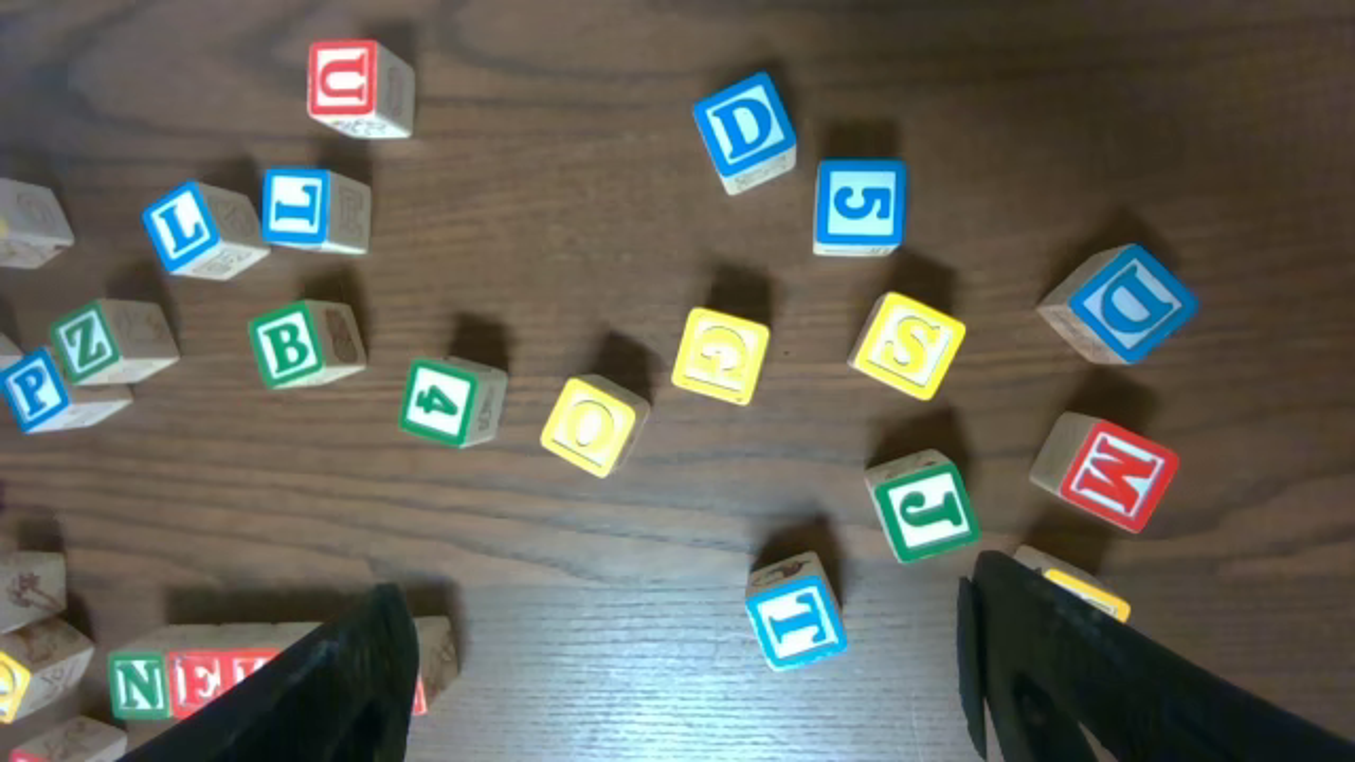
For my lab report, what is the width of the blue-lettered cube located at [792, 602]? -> Just about 3.1 cm.
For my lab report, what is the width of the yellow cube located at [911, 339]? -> Just about 3.2 cm.
